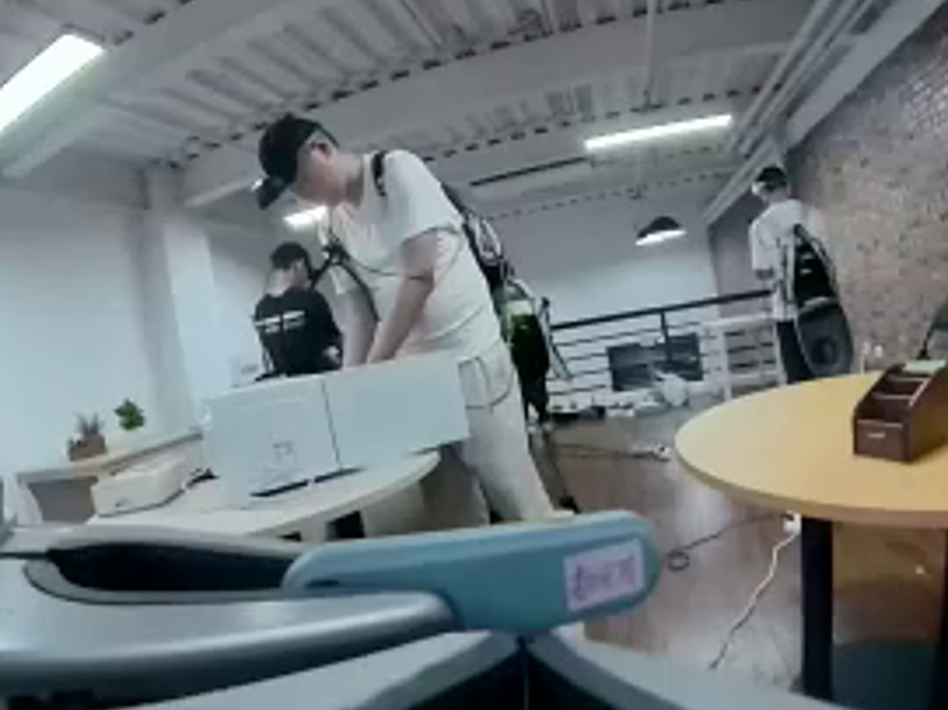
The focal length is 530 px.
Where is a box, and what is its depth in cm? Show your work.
Location: (400, 407)
Edge pixels: (334, 423), (460, 391)
Apparent span = sqrt((460 - 334)**2 + (423 - 391)**2) = 130 px
Actual span ~ 34.5 cm
Distance from the camera = focal length * actual span / apparent span = 530 * 34.5 / 130 = 140.7 cm
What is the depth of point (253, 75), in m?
3.047
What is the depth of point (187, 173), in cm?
408.6
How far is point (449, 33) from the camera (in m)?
3.126
